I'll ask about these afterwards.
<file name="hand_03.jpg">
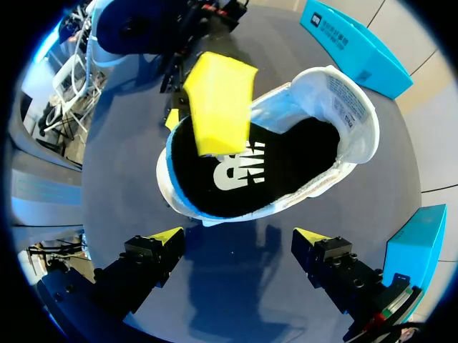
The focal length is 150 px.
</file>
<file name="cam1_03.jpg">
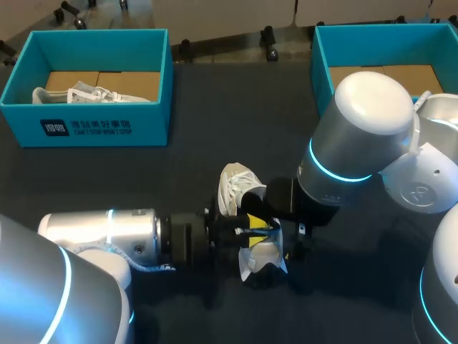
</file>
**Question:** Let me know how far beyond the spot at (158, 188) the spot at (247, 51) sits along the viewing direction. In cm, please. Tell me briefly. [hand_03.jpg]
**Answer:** About 5.6 cm further away.

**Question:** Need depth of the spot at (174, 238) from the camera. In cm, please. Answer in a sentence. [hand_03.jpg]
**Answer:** I'd estimate 8.8 cm.

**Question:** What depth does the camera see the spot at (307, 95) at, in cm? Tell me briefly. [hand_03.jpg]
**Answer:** About 8.7 cm from the camera.

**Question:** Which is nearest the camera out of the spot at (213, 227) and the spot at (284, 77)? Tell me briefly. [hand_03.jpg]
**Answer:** The spot at (213, 227), by the look of it.

